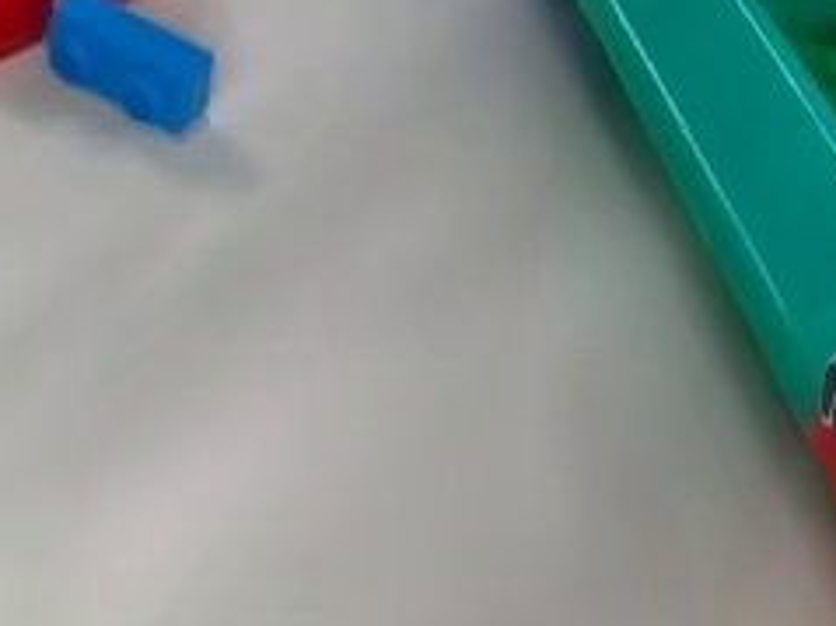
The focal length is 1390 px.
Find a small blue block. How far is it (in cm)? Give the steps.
Pixel: (131, 61)
Edge pixels: (53, 20), (207, 104)
Size in the image = sqrt((207 - 53)**2 + (104 - 20)**2) = 175 px
Real size ~ 3.3 cm
Distance = focal length * real size / size in the image = 1390 * 3.3 / 175 = 26.2 cm
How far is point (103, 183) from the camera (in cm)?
24.9
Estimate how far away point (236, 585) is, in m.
0.20
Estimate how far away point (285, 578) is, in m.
0.20
